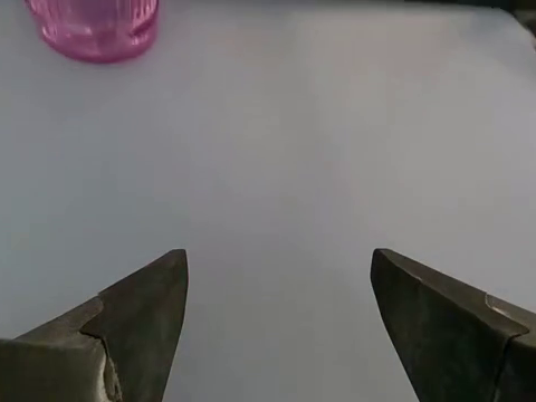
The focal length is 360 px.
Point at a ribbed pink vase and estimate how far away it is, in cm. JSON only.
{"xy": [101, 31], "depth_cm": 18.0}
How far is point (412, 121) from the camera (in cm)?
23.1
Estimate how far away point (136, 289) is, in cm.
7.8
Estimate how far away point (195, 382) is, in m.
0.137
